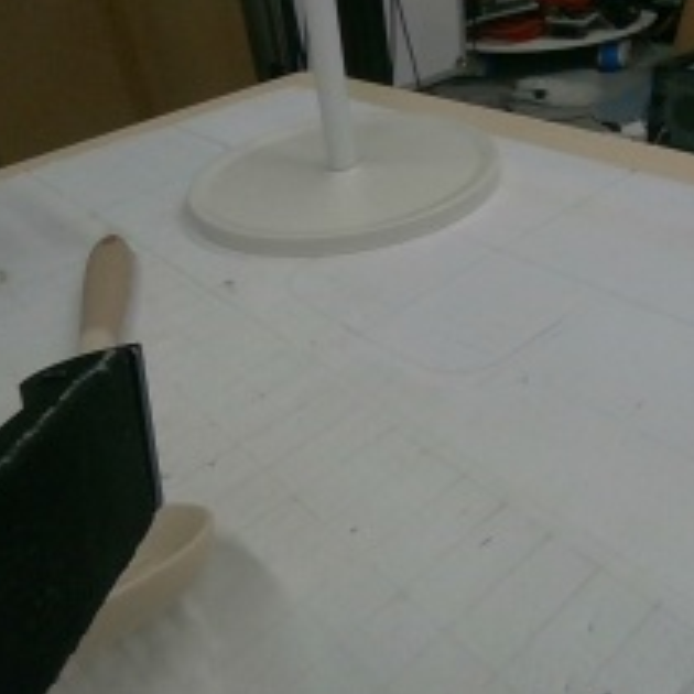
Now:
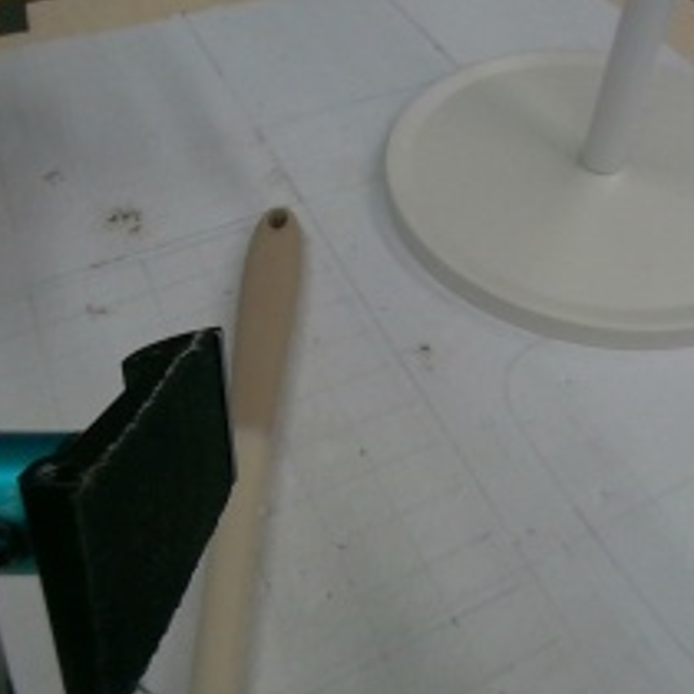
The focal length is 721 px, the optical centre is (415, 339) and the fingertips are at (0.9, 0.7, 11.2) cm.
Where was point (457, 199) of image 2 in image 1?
[242, 204]
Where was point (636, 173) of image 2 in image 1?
[368, 165]
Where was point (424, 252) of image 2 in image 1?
[222, 235]
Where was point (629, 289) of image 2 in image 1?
[368, 215]
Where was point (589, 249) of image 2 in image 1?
[339, 205]
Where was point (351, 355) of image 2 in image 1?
[174, 298]
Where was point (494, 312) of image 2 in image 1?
[276, 253]
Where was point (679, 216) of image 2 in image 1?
[400, 176]
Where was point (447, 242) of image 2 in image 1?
[236, 224]
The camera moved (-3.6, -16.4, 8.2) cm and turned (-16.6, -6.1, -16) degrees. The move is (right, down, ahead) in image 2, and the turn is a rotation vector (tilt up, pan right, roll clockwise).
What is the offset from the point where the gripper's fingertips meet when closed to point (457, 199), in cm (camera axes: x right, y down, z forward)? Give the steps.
In image 1: (242, 204)
Lens distortion: small
Without the rotation = (242, 204) rotated by (16.6, 6.1, 16) degrees = (385, -62)
Disparity in y = -62 - 199 = -261 px
Pixels from centre = -62 - 339 = -401 px
Depth = (focal length × move down - pixels from centre × move ahead) / disparity = (721 × (-16.4) - (-401) × 8.2) / (-261) = (-11824.4 - (-3288.2)) / (-261) = -8536.2 / (-261) = 32.7 cm
Right of the camera = (x - centre x) × depth / focal length = (457 - 415) × 32.7 / 721 = 1.9 cm
Down from the camera = (y - centre y) × depth / focal length = (199 - 339) × 32.7 / 721 = -6.3 cm
From the fingertips = (right, down, depth) - fingertips = (1.9, -6.3, 32.7) - (0.9, 0.7, 11.2) = (1.0, -7.0, 21.5) cm
Between the fingers? no
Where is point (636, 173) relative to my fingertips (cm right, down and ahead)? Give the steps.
In image 1: (368, 165)
Lens distortion: small
Without the rotation = (368, 165) rotated by (16.6, 6.1, 16) degrees = (531, -74)
Disparity in y = -74 - 173 = -247 px
Pixels from centre = -74 - 339 = -413 px
Depth = (focal length × move down - pixels from centre × move ahead) / disparity = (721 × (-16.4) - (-413) × 8.2) / (-247) = (-11824.4 - (-3386.6)) / (-247) = -8437.8 / (-247) = 34.2 cm
Right of the camera = (x - centre x) × depth / focal length = (636 - 415) × 34.2 / 721 = 10.5 cm
Down from the camera = (y - centre y) × depth / focal length = (173 - 339) × 34.2 / 721 = -7.9 cm
From the fingertips = (right, down, depth) - fingertips = (10.5, -7.9, 34.2) - (0.9, 0.7, 11.2) = (9.6, -8.6, 23.0) cm
Between the fingers? no
